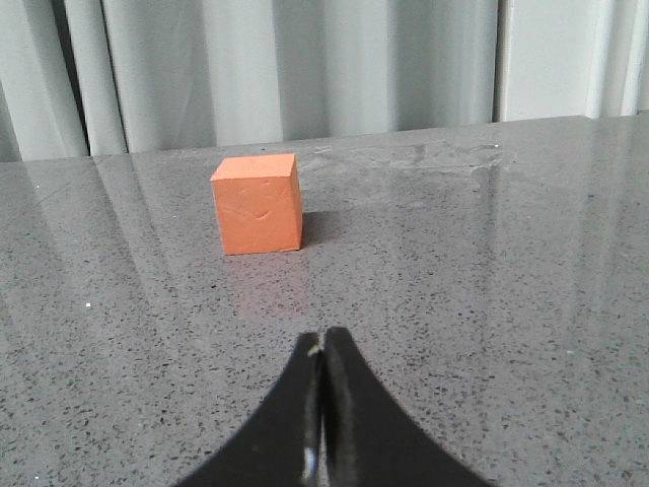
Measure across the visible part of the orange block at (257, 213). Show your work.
Real span ≈ 7.8 cm
Edges: (254, 157), (260, 252)
Apparent span = √((260 - 254)² + (252 - 157)²) = 95 px
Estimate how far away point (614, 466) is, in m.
0.19
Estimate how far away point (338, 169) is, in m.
0.57
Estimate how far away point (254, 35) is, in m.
0.67
